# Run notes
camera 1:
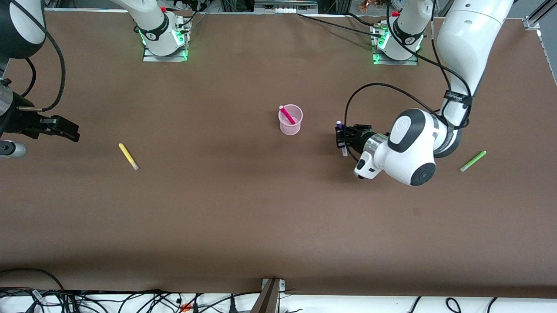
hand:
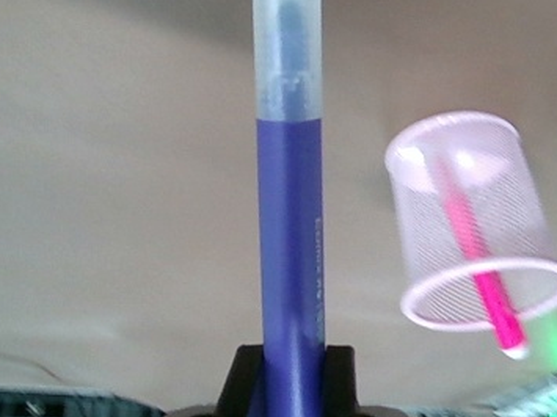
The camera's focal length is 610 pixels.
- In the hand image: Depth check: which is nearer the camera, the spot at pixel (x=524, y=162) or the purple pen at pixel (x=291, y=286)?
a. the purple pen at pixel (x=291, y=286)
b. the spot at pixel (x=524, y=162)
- a.
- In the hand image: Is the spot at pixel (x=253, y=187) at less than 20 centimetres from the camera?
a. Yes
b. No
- b.
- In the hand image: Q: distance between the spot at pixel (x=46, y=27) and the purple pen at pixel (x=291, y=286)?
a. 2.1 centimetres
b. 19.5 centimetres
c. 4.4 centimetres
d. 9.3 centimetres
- b.
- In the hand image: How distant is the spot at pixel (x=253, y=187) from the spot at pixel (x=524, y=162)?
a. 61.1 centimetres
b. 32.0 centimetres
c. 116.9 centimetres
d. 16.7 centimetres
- d.
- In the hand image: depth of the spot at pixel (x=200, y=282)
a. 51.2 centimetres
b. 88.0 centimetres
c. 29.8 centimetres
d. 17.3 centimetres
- a.
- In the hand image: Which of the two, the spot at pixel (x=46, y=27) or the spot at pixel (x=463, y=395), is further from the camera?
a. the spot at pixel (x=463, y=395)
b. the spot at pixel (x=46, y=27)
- a.
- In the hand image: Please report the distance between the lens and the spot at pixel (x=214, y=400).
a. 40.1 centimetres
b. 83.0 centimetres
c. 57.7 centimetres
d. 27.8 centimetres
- b.
